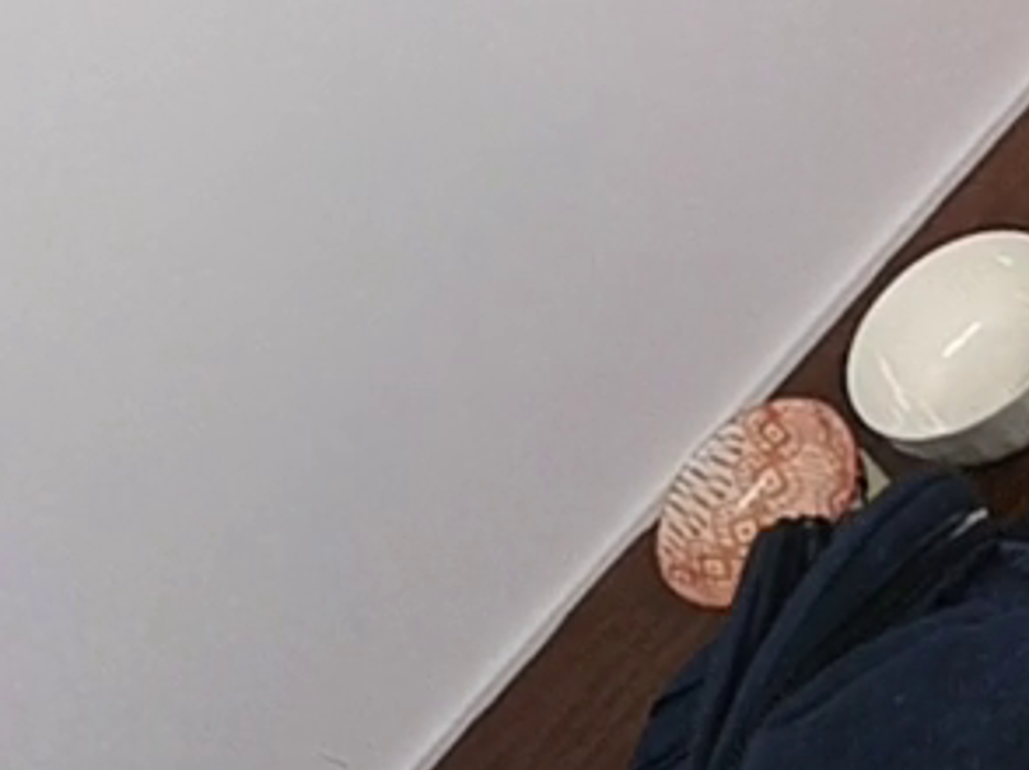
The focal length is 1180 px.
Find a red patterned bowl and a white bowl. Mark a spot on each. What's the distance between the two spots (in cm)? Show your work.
Red patterned bowl: pixel (775, 463), depth ~ 61.5 cm
White bowl: pixel (971, 351), depth ~ 54.6 cm
Difference across the image ~ 10.3 cm
Depth difference = 61.5 - 54.6 = 6.9 cm
Distance = sqrt(difference across the image**2 + depth difference**2) = sqrt(10.3**2 + 6.9**2) = 12.4 cm
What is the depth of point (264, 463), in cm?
62.1
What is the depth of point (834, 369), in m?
0.681
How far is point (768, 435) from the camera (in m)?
0.611
